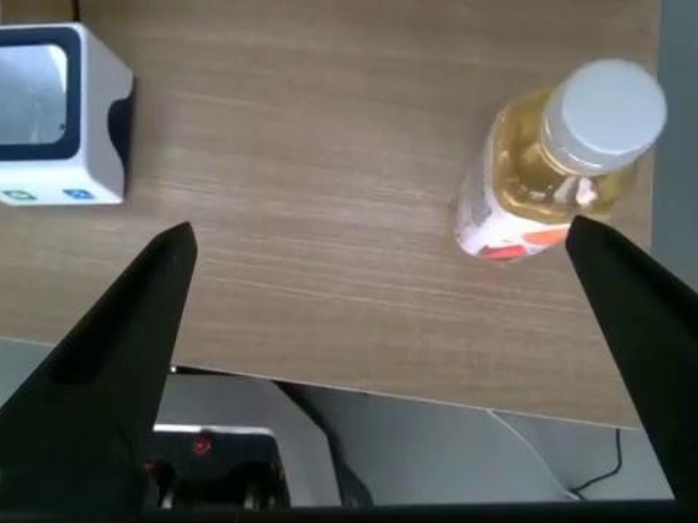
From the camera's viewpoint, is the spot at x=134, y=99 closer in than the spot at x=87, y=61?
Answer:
Nope
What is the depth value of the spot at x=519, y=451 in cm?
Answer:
The depth is 101.5 cm.
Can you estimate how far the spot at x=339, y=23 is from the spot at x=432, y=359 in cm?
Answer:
About 28.1 cm apart.
